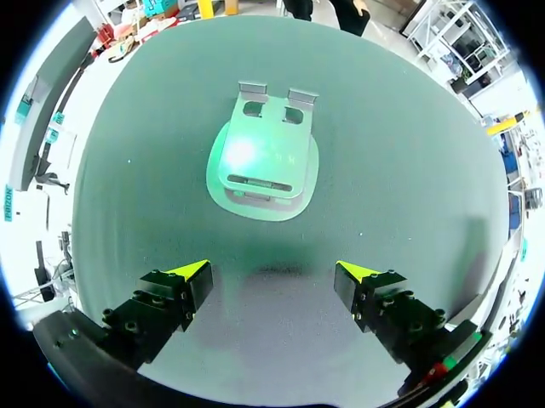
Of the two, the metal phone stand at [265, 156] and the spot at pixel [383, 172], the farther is the spot at pixel [383, 172].
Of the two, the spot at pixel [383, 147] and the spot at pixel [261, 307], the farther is the spot at pixel [383, 147].
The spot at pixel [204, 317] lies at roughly 4.5 inches from the camera.
